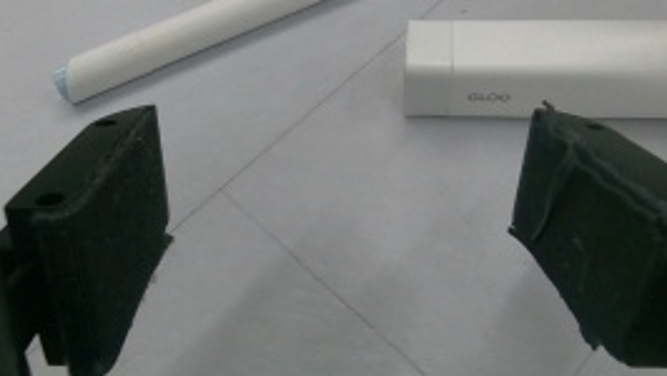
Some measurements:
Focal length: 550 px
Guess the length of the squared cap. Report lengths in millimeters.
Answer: 24
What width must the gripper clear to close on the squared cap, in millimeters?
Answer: 11
